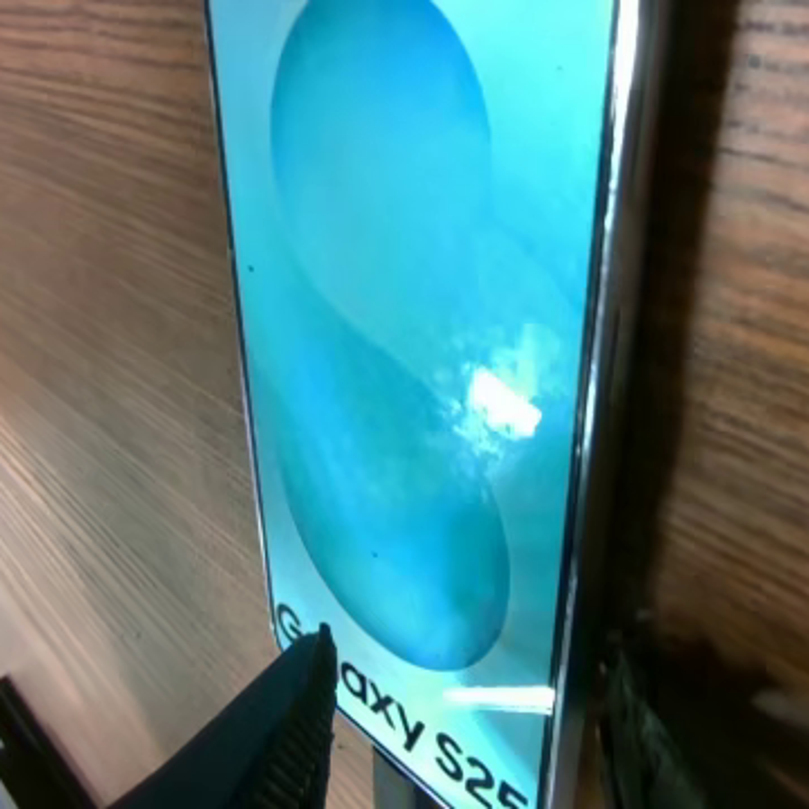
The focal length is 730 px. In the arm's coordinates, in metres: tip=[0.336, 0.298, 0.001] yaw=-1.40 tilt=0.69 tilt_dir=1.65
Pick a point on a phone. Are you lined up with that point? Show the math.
Phone: pixel (437, 120)
Going straight down, the gripper lands at: (488, 655)
Error right in the image ≈ -0.005 m
Error up in the image ≈ 0.067 m
Image right, in the arm's axes = (cos(yaw), sin(yaw)) = (cos(-1.40), sin(-1.40)) = (0.170, -0.985)
Image up, in the arm's axes = (-sin(yaw), cos(yaw)) = (0.985, 0.170)
Move = error right × image right + error up × image up = -0.005 × (0.170, -0.985) + 0.067 × (0.985, 0.170) = (0.065, 0.016) m
Target = tip + move = (0.336, 0.298) + (0.065, 0.016) = (0.401, 0.314) m
Length of the move = √(0.065² + 0.016²) = 0.067 m
Lined up (within 0.02 m)? 0.067 ≥ 0.02, so no
